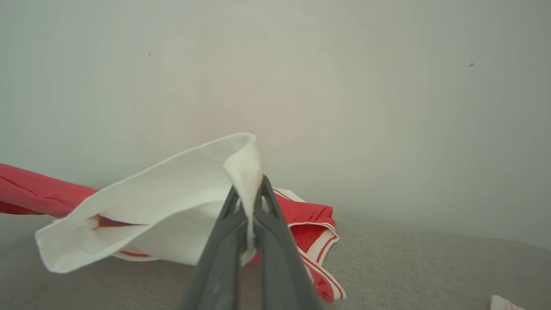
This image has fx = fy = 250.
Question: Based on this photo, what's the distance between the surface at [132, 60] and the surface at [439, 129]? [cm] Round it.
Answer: 62 cm

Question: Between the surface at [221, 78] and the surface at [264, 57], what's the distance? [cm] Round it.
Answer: 10 cm

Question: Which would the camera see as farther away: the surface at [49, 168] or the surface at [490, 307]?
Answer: The surface at [49, 168]

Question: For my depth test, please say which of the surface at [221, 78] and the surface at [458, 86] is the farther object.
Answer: The surface at [221, 78]

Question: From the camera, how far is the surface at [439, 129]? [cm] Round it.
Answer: 43 cm

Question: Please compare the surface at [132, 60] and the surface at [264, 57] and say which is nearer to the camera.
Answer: The surface at [264, 57]

